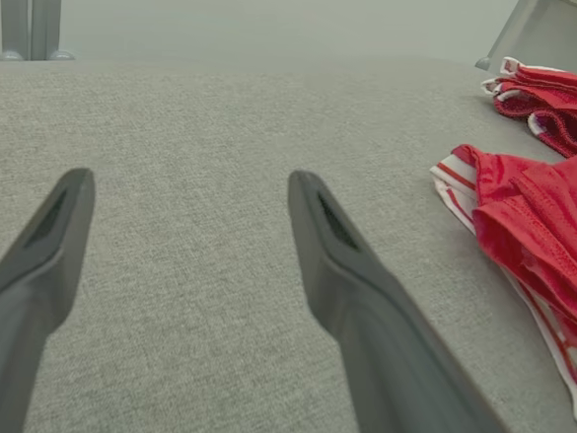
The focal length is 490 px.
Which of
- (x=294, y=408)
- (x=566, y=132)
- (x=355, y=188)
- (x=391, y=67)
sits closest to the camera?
(x=294, y=408)

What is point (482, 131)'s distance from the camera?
435mm

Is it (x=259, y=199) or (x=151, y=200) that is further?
(x=259, y=199)

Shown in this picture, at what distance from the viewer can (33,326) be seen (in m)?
0.068

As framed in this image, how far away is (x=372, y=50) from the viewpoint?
0.943 metres

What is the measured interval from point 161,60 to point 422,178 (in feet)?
1.635

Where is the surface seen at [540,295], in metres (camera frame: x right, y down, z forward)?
(0.115, 0.035, 0.258)

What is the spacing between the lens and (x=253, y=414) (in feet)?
0.570

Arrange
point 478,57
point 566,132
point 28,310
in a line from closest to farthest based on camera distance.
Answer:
1. point 28,310
2. point 566,132
3. point 478,57

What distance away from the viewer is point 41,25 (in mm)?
558

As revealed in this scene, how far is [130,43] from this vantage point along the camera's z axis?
0.648 m

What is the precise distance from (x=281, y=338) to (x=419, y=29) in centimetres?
92.5

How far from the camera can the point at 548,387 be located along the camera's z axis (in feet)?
0.779

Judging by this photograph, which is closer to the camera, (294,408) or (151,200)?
(294,408)

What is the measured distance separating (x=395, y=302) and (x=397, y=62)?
514mm

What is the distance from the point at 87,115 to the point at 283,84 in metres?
0.181

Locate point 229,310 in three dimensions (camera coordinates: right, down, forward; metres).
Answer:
(-0.024, 0.038, 0.200)

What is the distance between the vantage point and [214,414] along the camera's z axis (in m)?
0.168

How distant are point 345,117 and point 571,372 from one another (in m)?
0.207

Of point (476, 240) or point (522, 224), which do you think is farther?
point (476, 240)

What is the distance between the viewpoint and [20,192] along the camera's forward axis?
0.669 ft

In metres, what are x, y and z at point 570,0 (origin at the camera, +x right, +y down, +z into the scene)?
(2.106, -1.641, 3.932)

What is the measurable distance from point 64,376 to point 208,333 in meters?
0.055
